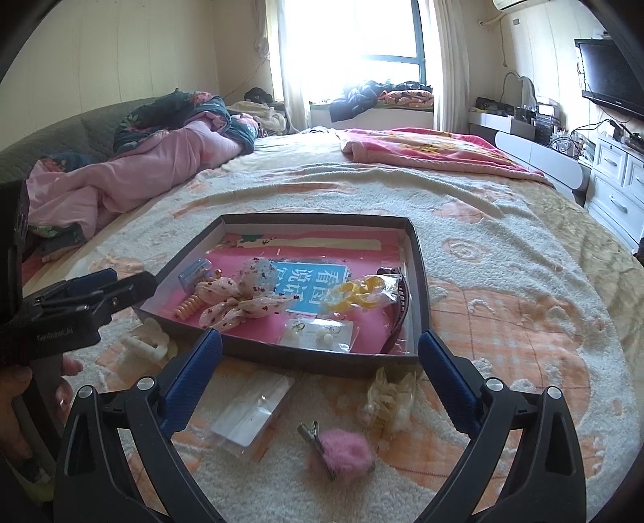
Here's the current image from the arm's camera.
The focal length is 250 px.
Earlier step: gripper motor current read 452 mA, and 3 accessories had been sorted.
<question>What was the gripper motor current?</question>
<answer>The gripper motor current was 452 mA.</answer>
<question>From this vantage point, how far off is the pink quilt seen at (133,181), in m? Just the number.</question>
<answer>0.623</answer>
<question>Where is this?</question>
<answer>On a bed in a bedroom</answer>
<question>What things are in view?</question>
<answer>In view are a bed with blankets, an open box of small accessories, small plastic bags, a pink fluffy item, white drawers, a window with curtains and a TV.</answer>
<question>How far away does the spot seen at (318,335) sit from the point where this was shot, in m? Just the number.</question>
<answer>0.206</answer>
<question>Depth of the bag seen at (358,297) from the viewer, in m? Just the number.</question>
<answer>0.219</answer>
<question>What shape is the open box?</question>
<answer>The open box is rectangular.</answer>
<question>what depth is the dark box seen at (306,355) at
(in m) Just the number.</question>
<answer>0.172</answer>
